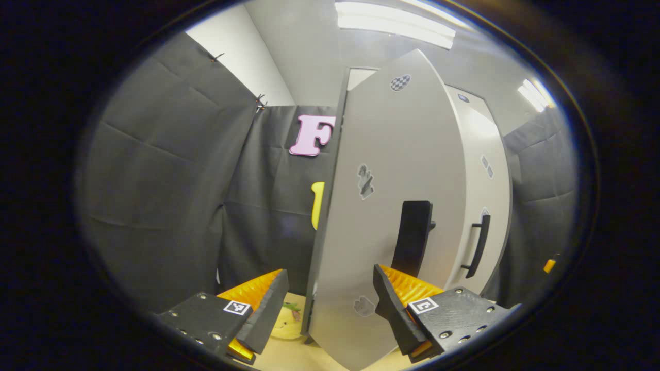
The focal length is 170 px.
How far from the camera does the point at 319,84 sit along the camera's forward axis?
2.26 metres

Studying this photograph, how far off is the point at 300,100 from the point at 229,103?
2.33 metres

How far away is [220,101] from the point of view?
0.73 meters

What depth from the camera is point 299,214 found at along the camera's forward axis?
3.127 ft

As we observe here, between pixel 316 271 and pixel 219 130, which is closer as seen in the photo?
pixel 316 271

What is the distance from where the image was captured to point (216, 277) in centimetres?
79.4

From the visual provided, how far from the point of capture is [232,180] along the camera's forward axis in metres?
0.98

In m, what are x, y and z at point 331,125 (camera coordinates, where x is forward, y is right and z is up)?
(1.071, 0.016, 0.495)

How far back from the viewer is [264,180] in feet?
3.27

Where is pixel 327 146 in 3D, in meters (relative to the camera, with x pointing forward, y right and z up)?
(1.046, -0.012, 0.309)

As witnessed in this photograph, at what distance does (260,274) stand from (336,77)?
2901mm

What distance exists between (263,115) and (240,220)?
0.90m

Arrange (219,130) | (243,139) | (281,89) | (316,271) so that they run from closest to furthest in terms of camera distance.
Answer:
(316,271) → (219,130) → (243,139) → (281,89)

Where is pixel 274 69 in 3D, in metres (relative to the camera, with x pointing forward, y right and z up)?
(1.722, -0.806, 1.976)

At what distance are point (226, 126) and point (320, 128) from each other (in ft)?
2.12

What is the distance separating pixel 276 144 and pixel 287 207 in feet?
1.63

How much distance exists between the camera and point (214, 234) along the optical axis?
819 millimetres

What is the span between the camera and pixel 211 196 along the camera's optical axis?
816mm

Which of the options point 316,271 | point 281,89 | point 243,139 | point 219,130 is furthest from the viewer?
point 281,89

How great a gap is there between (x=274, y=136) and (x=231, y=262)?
1.04 meters

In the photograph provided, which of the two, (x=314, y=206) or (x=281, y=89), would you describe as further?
(x=281, y=89)

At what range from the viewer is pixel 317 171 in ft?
3.31

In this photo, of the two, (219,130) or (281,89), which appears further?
(281,89)
